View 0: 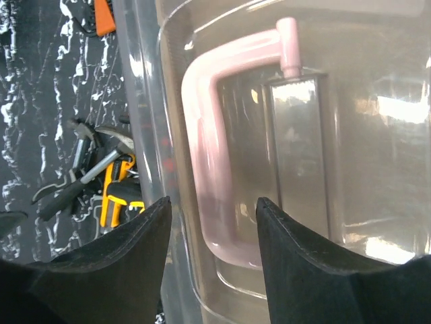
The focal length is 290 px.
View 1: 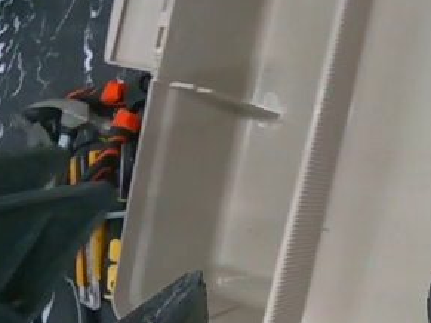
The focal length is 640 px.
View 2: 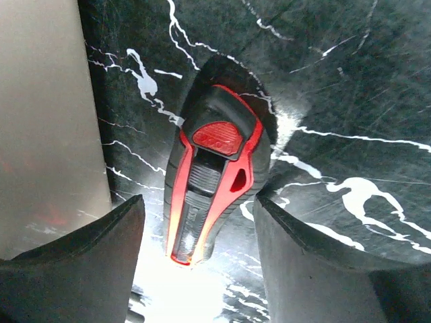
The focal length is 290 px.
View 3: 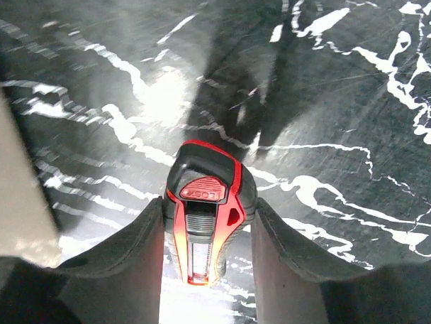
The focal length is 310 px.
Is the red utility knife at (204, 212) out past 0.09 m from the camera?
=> yes
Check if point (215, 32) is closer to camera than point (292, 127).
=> yes
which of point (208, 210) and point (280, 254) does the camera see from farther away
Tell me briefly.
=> Point (208, 210).
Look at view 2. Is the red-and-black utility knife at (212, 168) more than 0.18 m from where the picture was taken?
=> no
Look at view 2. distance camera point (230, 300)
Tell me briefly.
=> Around 0.277 m.
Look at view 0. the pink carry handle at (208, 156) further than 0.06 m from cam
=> yes
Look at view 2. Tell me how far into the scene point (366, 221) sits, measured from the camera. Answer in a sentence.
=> Its depth is about 0.138 m.
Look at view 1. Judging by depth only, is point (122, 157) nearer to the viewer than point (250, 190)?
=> no
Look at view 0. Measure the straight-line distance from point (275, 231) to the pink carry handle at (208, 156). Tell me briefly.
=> Around 0.049 m.
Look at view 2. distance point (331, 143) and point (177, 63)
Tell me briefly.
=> About 0.065 m.
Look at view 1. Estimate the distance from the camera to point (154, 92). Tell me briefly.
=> 0.432 m from the camera.
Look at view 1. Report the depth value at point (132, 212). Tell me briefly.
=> Close to 0.438 m.
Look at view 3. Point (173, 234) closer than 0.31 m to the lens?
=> yes
